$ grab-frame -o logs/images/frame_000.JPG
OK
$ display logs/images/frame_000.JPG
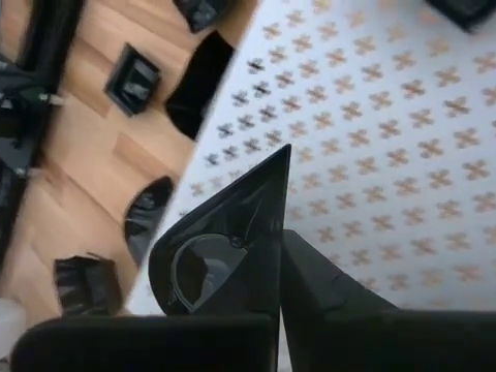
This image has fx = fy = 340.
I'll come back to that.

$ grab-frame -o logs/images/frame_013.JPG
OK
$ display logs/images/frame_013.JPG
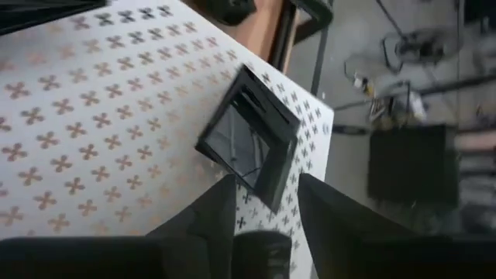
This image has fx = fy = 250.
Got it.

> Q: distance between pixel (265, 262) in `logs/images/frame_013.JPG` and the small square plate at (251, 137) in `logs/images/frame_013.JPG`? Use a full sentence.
The actual distance between pixel (265, 262) in `logs/images/frame_013.JPG` and the small square plate at (251, 137) in `logs/images/frame_013.JPG` is close to 2.7 inches.
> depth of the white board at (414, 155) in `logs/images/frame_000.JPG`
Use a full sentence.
Along the camera's viewing axis, the white board at (414, 155) in `logs/images/frame_000.JPG` is 4.7 inches out.
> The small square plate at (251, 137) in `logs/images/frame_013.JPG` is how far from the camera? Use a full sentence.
Judging by eye, the small square plate at (251, 137) in `logs/images/frame_013.JPG` is 6.1 inches from the camera.
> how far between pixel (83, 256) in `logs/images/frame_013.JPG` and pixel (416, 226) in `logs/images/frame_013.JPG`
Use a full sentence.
The segment joining pixel (83, 256) in `logs/images/frame_013.JPG` and pixel (416, 226) in `logs/images/frame_013.JPG` has a length of 118.4 inches.
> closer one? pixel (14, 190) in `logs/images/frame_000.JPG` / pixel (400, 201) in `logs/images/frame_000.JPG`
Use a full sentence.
When pixel (14, 190) in `logs/images/frame_000.JPG` and pixel (400, 201) in `logs/images/frame_000.JPG` are compared by distance to the camera, the closer is pixel (400, 201) in `logs/images/frame_000.JPG`.
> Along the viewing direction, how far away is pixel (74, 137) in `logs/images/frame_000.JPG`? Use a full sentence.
Judging by eye, pixel (74, 137) in `logs/images/frame_000.JPG` is 16.5 inches from the camera.
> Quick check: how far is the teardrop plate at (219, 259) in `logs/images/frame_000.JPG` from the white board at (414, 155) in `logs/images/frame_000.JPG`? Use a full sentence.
The distance from the teardrop plate at (219, 259) in `logs/images/frame_000.JPG` to the white board at (414, 155) in `logs/images/frame_000.JPG` is 3.1 inches.
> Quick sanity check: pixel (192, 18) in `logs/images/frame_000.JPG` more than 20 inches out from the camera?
No.
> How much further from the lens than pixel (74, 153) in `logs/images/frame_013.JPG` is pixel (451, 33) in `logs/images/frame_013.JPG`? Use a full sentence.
How much farther pixel (451, 33) in `logs/images/frame_013.JPG` is than pixel (74, 153) in `logs/images/frame_013.JPG` from the camera: 88.3 inches.
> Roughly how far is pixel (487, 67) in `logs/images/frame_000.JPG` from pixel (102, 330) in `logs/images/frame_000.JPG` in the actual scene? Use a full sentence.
In the real scene, pixel (487, 67) in `logs/images/frame_000.JPG` and pixel (102, 330) in `logs/images/frame_000.JPG` are separated by 5.1 inches, point to point.
